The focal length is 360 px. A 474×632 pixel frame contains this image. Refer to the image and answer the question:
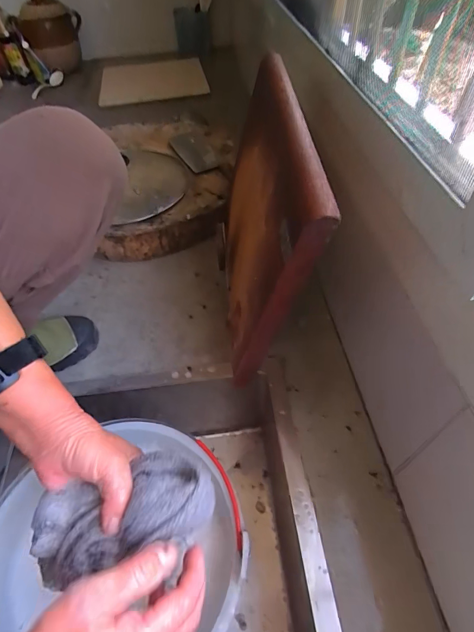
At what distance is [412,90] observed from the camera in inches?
21.98

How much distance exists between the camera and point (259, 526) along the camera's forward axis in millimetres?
585

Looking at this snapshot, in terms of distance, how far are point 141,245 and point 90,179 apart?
34.0 cm

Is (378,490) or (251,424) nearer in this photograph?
(378,490)

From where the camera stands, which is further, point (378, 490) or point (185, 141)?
point (185, 141)

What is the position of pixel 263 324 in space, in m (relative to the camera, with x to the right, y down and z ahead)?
(0.029, 0.010, 0.393)

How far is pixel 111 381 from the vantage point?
1.802 feet

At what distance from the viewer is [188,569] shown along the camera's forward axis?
27.4 centimetres

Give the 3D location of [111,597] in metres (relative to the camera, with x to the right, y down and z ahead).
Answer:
(-0.080, 0.178, 0.229)

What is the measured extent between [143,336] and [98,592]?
400 mm

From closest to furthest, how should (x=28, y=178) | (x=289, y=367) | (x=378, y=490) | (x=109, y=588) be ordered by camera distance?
(x=109, y=588) < (x=28, y=178) < (x=378, y=490) < (x=289, y=367)

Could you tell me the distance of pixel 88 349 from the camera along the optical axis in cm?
57.0

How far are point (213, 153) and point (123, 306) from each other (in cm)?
42.3

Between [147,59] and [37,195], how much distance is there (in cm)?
128.0

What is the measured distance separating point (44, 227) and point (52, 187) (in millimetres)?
41

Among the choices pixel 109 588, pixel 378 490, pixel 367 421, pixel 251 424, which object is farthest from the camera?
pixel 251 424

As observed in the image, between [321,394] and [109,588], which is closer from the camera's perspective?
[109,588]

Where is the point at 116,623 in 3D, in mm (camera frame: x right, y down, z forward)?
(-76, 192, 226)

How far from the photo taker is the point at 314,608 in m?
0.370

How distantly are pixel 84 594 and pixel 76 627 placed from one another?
1.6 centimetres

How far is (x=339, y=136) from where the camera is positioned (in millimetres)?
448

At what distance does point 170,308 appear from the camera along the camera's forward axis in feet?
2.112

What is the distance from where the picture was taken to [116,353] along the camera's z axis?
1.907ft
